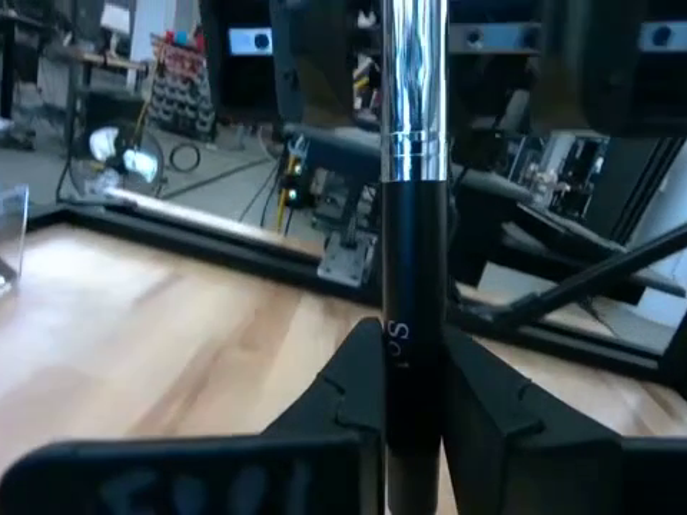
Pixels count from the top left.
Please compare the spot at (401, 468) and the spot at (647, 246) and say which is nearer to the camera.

The spot at (401, 468)

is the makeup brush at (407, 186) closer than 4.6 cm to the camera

No

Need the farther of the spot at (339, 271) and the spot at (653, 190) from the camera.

The spot at (653, 190)

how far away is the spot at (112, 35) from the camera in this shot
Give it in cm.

~398.3 cm

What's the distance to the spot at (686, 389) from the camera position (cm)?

~51.1 cm

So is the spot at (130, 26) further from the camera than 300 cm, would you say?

Yes

